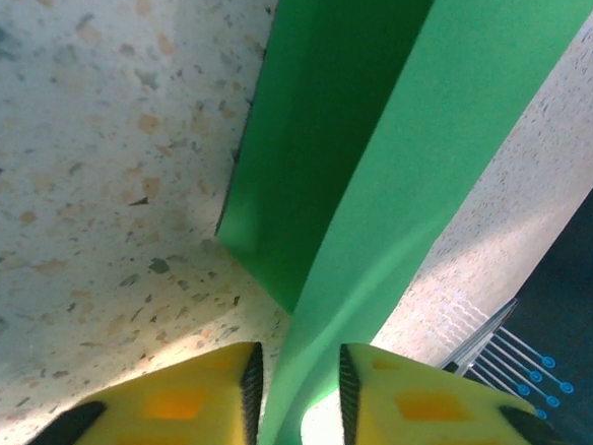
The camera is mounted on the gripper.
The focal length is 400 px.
range to pixel (216, 88) (centimetres) = 6.3
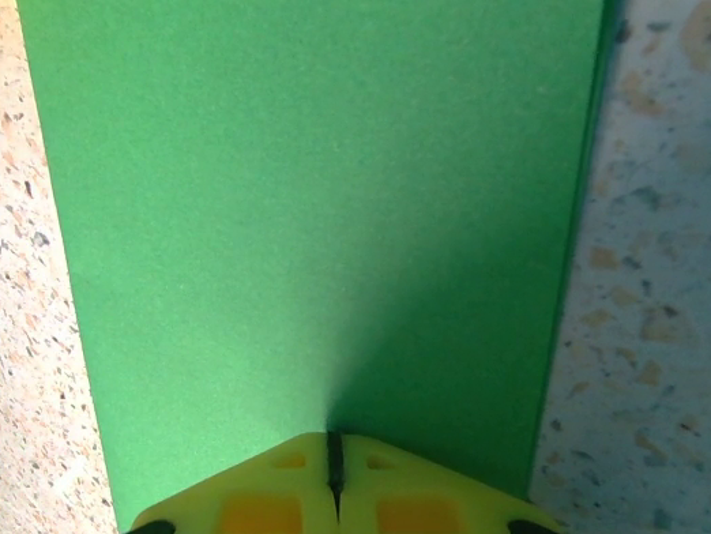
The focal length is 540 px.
range to pixel (559, 240) (centimetres) = 6.2
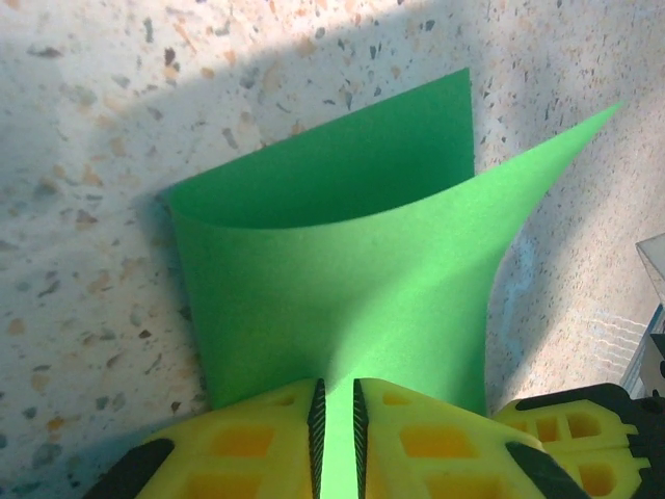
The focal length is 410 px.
range to pixel (377, 190) (centimetres) = 9.4
